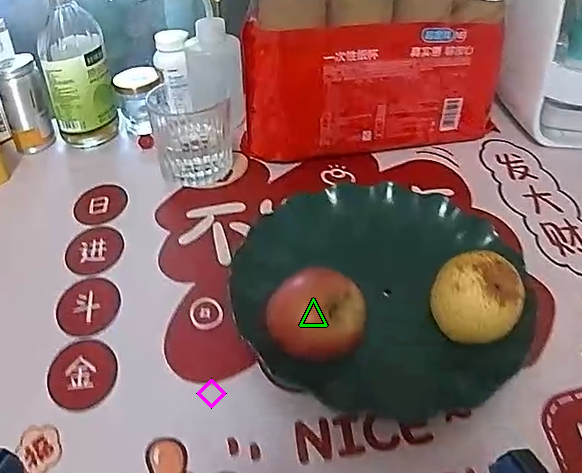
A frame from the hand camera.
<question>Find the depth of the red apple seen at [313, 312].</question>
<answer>35.4 centimetres, roughly.</answer>
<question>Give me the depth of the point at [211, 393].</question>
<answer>The camera is 37.2 centimetres from the point at [211, 393].</answer>
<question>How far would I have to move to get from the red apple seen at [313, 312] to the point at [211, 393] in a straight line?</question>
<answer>I'd say 9.4 centimetres.</answer>
